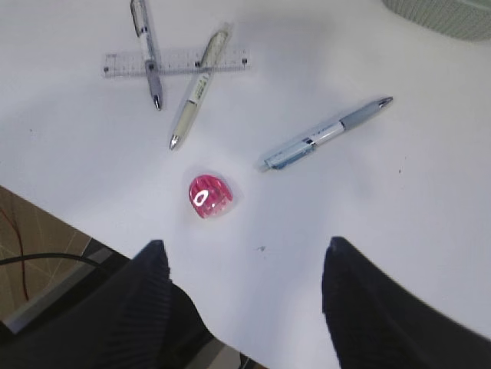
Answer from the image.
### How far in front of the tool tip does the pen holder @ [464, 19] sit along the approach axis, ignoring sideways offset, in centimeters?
24.6

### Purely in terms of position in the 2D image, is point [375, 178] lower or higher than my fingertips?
Higher

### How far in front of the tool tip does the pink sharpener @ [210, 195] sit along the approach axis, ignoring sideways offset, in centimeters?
22.6

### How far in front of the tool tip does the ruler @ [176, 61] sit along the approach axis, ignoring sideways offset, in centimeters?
31.8

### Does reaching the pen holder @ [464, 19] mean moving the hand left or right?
right

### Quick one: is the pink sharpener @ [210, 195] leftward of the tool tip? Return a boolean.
True

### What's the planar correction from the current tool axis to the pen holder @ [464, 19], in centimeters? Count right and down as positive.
19.6, -5.5

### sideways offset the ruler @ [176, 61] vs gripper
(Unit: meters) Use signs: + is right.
-0.065

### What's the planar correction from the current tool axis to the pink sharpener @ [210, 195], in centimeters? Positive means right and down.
-2.8, 10.2

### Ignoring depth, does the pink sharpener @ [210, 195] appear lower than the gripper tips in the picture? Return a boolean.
False

